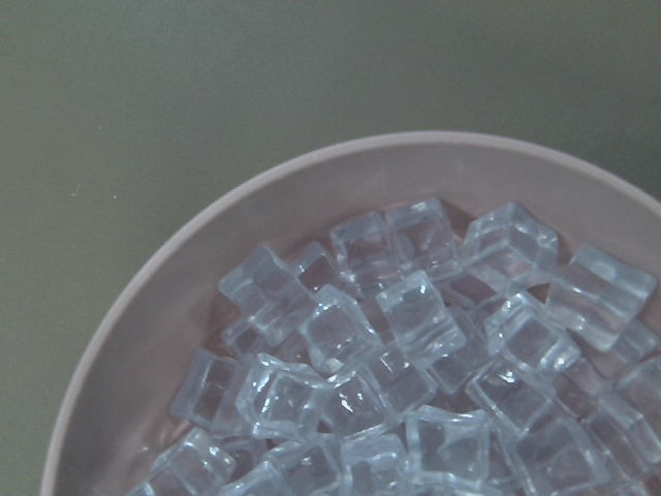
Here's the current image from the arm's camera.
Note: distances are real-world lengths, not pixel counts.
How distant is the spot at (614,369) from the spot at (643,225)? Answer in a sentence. Measured in 3D, the distance from the spot at (643,225) to the spot at (614,369) is 5.0 cm.
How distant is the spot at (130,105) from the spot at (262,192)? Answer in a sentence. Measured in 3D, the distance from the spot at (262,192) to the spot at (130,105) is 14.4 cm.
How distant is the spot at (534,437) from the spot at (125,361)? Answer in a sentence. Measured in 3D, the distance from the spot at (125,361) to the spot at (534,437) is 13.3 cm.
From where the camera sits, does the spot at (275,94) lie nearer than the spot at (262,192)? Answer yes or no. No.
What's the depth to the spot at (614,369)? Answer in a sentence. Measured from the camera, the spot at (614,369) is 15.7 cm away.
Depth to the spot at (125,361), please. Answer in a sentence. The spot at (125,361) appears at a camera distance of 13.9 cm.
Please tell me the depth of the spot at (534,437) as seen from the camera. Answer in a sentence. The depth at the spot at (534,437) is 16.0 cm.
